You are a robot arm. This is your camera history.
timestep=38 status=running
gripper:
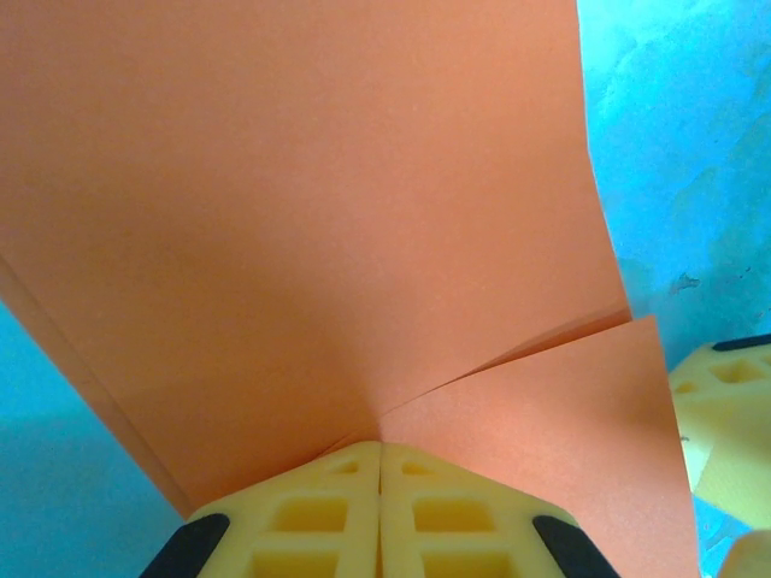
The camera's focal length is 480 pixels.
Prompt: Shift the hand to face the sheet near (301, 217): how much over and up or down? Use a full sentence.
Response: The lateral and vertical move bringing the gripper in line with the sheet near (301, 217) is 12 mm left and 51 mm up.

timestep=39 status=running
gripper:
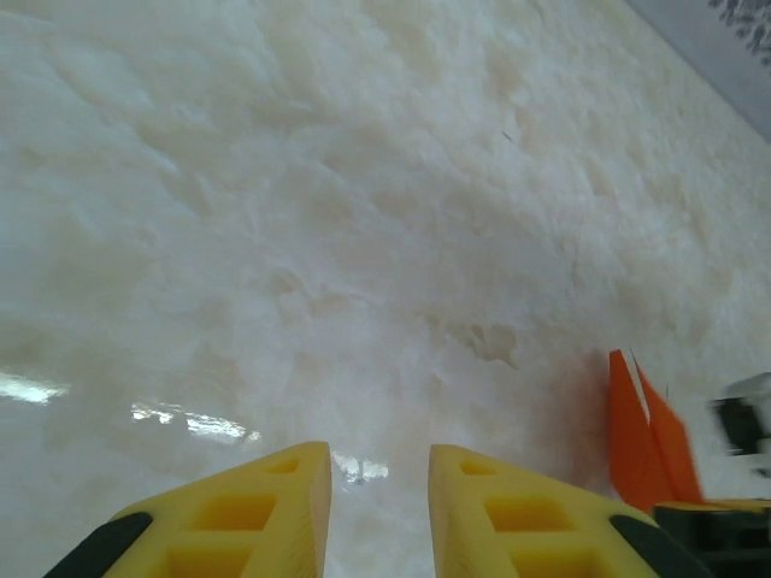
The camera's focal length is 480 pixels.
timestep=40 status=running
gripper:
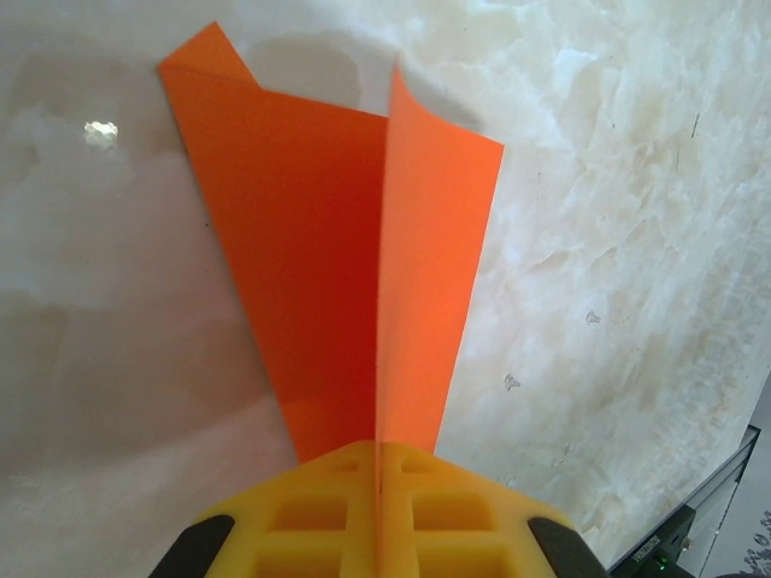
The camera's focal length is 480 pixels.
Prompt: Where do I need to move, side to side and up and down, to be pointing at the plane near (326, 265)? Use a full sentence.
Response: Aiming the tool tip at the plane near (326, 265) without moving forward requires 13 mm left and 31 mm up.

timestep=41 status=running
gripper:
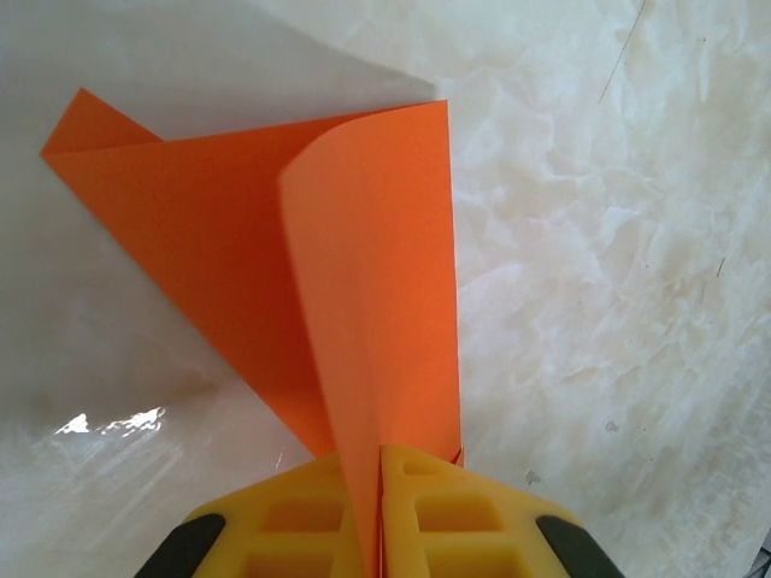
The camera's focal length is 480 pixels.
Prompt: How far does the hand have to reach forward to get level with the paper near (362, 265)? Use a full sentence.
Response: Projected onto the approach axis, the distance from the fingertips to the paper near (362, 265) comes to 36 mm.

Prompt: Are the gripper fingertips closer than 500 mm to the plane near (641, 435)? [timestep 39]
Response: yes

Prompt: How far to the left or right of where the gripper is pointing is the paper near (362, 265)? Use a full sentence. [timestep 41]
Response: I need to move sideways to line up with the paper near (362, 265), and the move is 5 mm left.

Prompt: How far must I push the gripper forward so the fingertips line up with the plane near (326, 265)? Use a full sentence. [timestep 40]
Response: Only counting the approach direction, the plane near (326, 265) is forward of the fingertip plane by 29 mm.

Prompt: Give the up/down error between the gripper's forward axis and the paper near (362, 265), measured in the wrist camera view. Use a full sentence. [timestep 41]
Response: According to the wrist camera, the paper near (362, 265) sits relative to the claw's center line at 28 mm up.

